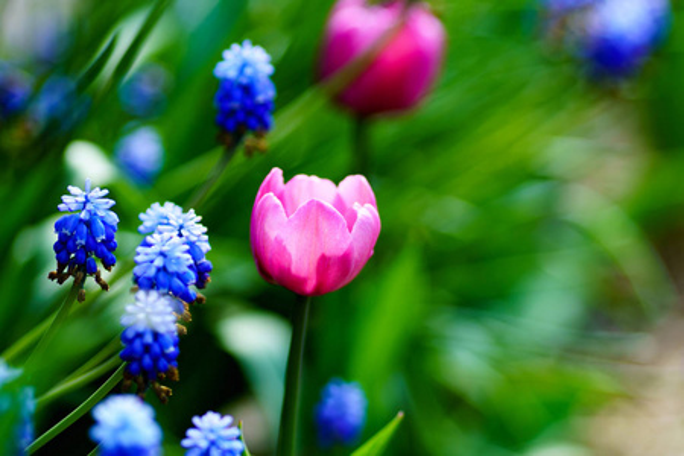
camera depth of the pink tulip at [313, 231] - 20.7 inches
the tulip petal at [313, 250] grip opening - 1.2 inches
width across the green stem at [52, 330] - 0.1 inches
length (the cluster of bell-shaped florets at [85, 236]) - 1.7 inches
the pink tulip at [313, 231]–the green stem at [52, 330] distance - 4.2 inches
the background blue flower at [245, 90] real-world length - 1.6 inches
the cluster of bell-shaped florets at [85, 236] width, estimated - 0.8 inches
